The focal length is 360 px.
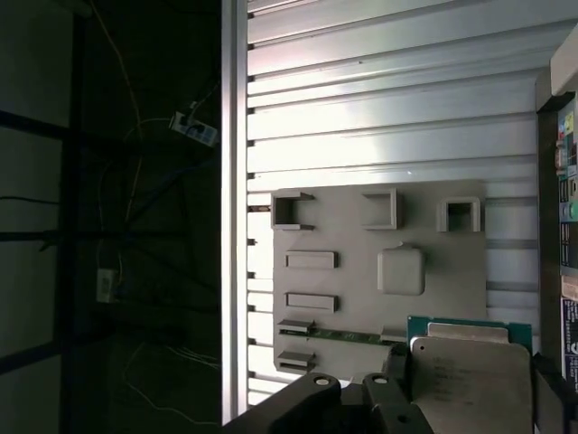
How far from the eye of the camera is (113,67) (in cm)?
150.3

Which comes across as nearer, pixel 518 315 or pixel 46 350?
pixel 518 315

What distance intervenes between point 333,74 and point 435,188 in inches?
6.03

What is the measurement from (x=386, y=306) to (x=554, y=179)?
0.171 m

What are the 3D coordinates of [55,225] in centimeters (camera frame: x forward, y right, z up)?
(158.7, -103.7, -0.7)

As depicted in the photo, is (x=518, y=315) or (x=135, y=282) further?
(x=135, y=282)

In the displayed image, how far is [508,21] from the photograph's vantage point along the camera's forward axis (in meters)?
0.307

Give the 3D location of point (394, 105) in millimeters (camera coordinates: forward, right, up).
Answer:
(346, 104, 115)

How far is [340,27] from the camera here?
14.22 inches

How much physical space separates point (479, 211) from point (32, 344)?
70.04 inches

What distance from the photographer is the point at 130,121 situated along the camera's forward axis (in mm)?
1467

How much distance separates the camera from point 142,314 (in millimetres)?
1426

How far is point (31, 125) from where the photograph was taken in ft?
4.623

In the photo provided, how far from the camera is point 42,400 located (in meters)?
1.494

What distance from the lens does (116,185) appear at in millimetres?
1485

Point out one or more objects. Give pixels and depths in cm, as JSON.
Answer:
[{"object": "flat square silvery cpu", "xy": [470, 381], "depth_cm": 14.4}, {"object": "pale-grey flat holder plate", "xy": [361, 272], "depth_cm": 33.9}, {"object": "ribbed aluminium table", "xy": [379, 108], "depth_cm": 35.0}]

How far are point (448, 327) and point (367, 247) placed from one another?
0.575 feet
